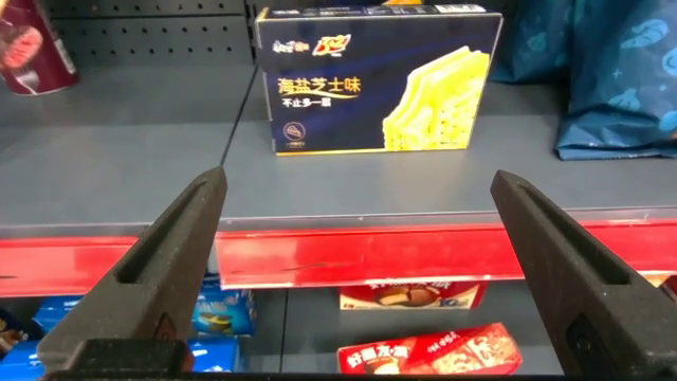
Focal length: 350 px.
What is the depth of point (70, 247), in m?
0.23
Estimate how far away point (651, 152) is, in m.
0.28
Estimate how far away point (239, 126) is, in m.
0.34
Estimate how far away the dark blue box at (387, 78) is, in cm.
25.9
